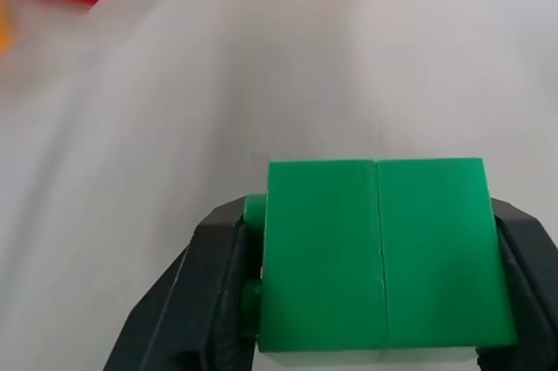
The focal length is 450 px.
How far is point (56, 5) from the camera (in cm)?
18.4
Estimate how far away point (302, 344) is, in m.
0.07
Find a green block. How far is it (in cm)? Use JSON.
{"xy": [444, 272], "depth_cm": 7.2}
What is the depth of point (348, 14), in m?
0.19
